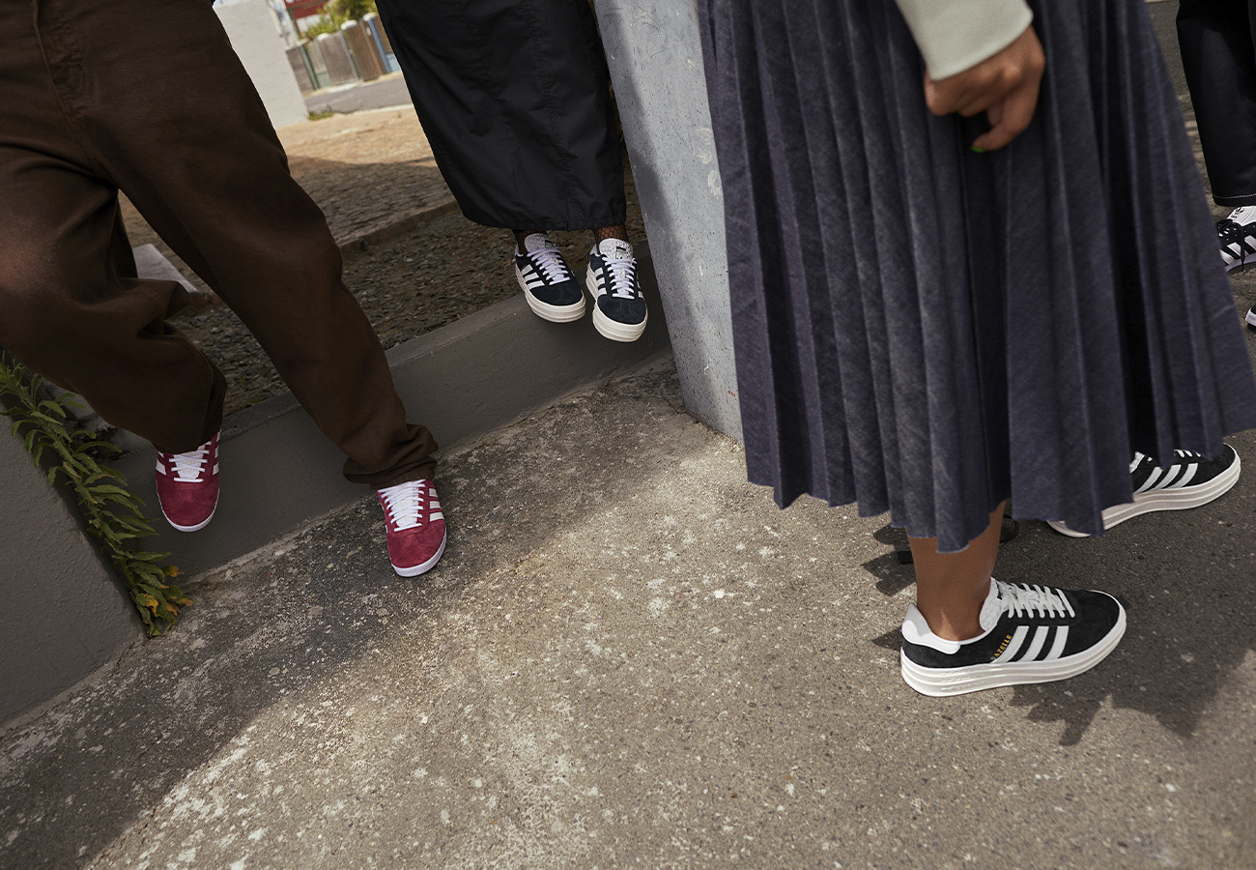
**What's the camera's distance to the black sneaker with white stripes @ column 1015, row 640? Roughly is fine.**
4 ft

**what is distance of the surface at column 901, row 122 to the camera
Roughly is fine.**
3 ft

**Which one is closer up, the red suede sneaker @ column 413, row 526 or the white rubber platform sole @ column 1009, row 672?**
the white rubber platform sole

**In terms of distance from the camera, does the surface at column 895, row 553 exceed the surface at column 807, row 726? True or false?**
true

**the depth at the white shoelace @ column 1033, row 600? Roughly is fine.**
4 ft

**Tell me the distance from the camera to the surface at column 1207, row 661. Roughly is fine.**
4 ft

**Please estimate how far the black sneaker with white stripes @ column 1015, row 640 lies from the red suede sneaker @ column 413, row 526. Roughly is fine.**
3 ft

